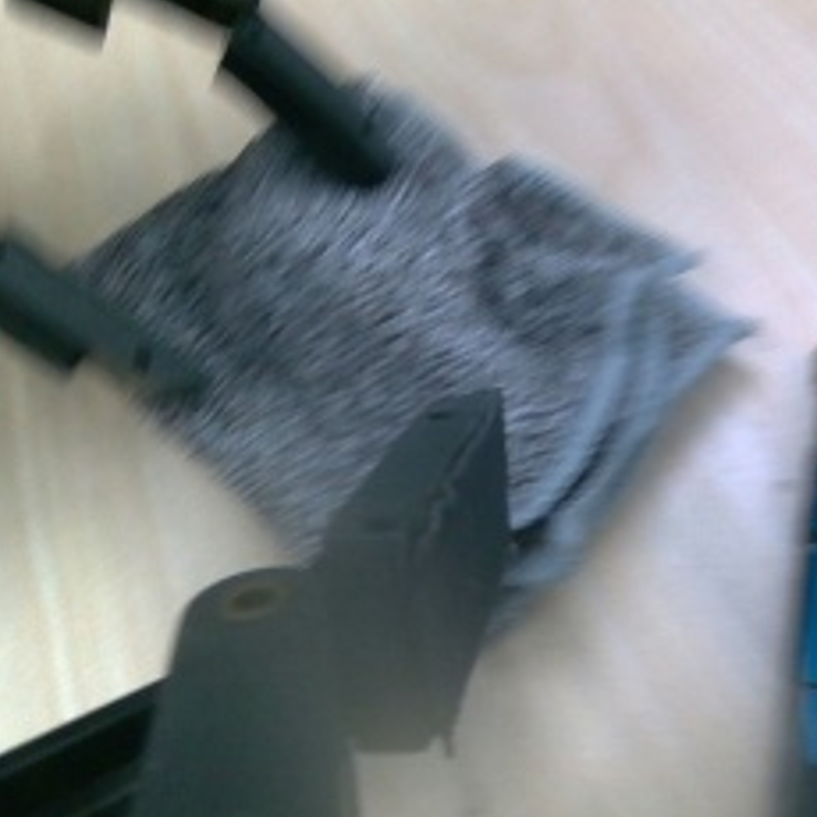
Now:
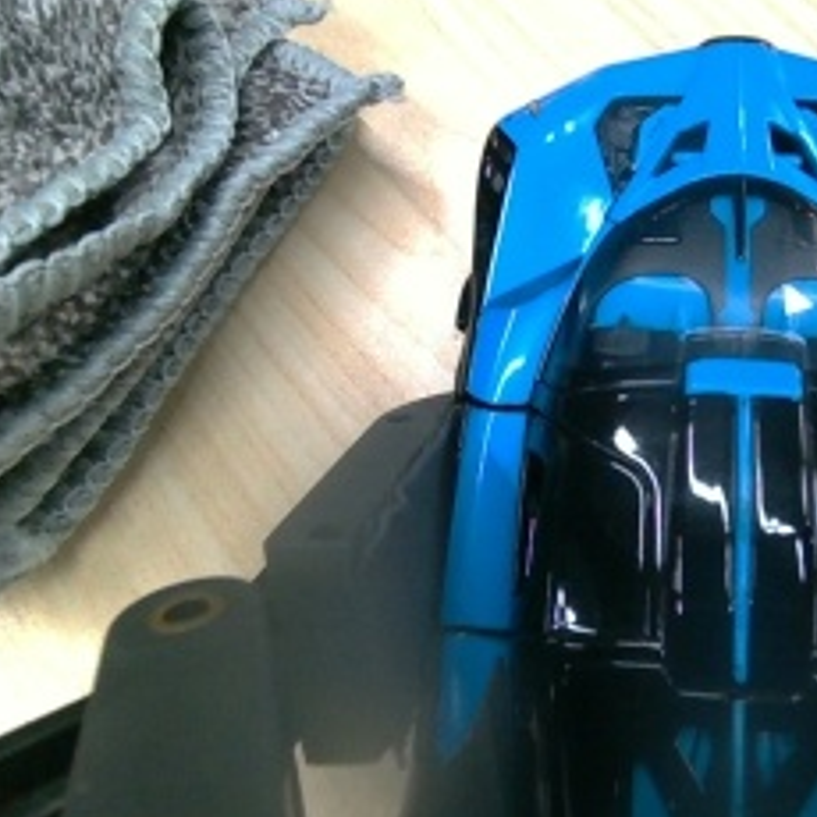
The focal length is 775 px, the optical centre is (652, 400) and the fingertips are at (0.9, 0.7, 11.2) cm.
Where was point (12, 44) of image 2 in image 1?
[528, 292]
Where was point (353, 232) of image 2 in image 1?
[728, 425]
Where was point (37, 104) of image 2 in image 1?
[535, 329]
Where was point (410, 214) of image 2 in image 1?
[764, 410]
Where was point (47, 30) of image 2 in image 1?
[555, 289]
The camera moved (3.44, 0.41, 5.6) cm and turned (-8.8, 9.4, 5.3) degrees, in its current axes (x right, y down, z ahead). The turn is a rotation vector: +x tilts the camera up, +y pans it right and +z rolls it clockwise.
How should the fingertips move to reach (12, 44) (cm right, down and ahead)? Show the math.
In image 1: (528, 292)
Lens distortion: small
Corrected for the turn = (528, 292) rotated by (8.8, -9.4, -5.3) degrees = (370, 179)
Shift in x = 370 - 12 = 358 px
Pixels from centre = 370 - 652 = -282 px
Depth = (focal length * move right - pixels from centre * move ahead) / shift = (775 * 3.44 - (-282) * 5.6) / 358 = (2666 - (-1579.2)) / 358 = 4245.2 / 358 = 11.9 cm
Right of the camera = (x - centre x) * depth / focal length = (12 - 652) * 11.9 / 775 = -9.8 cm
Down from the camera = (y - centre y) * depth / focal length = (44 - 400) * 11.9 / 775 = -5.5 cm
From the fingertips = (right, down, depth) - fingertips = (-9.8, -5.5, 11.9) - (0.9, 0.7, 11.2) = (-10.7, -6.2, 0.7) cm
Between the fingers? no
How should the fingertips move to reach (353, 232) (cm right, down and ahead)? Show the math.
In image 1: (728, 425)
Lens distortion: small
Corrected for the turn = (728, 425) rotated by (8.8, -9.4, -5.3) degrees = (597, 304)
Shift in x = 597 - 353 = 244 px
Pixels from centre = 597 - 652 = -55 px
Depth = (focal length * move right - pixels from centre * move ahead) / shift = (775 * 3.44 - (-55) * 5.6) / 244 = (2666 - (-308)) / 244 = 2974 / 244 = 12.2 cm
Right of the camera = (x - centre x) * depth / focal length = (353 - 652) * 12.2 / 775 = -4.7 cm
Down from the camera = (y - centre y) * depth / focal length = (232 - 400) * 12.2 / 775 = -2.6 cm
From the fingertips = (right, down, depth) - fingertips = (-4.7, -2.6, 12.2) - (0.9, 0.7, 11.2) = (-5.6, -3.3, 1.0) cm
Between the fingers? no
